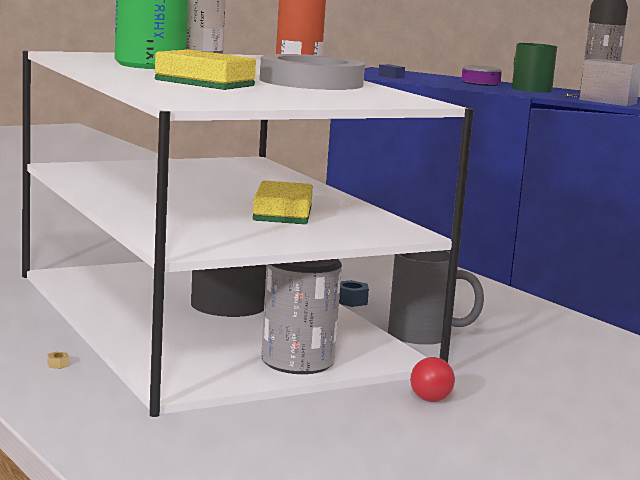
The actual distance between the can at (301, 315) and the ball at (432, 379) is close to 0.14 metres.
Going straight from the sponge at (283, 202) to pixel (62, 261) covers 0.44 metres.
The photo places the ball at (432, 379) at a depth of 1.08 metres.
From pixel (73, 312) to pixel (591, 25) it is 1.50 metres.
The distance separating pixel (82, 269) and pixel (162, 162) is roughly 0.49 metres.
